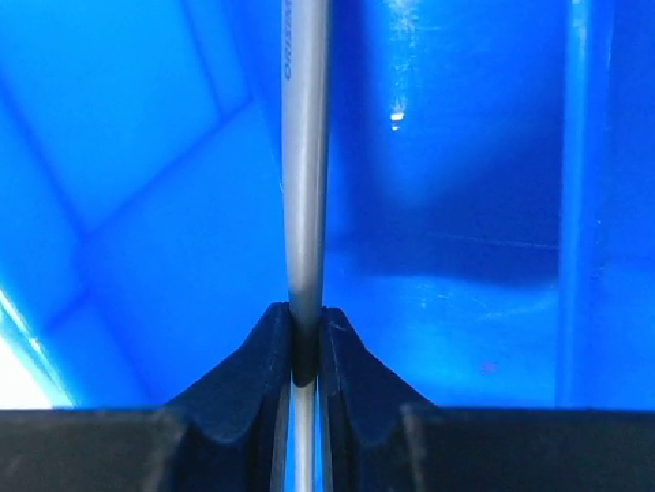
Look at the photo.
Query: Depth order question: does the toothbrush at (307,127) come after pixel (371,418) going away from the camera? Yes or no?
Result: Yes
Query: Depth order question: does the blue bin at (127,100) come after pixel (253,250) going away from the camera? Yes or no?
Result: No
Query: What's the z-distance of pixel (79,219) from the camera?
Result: I'd estimate 0.093 metres.
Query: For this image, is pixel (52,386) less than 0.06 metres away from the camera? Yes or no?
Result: No
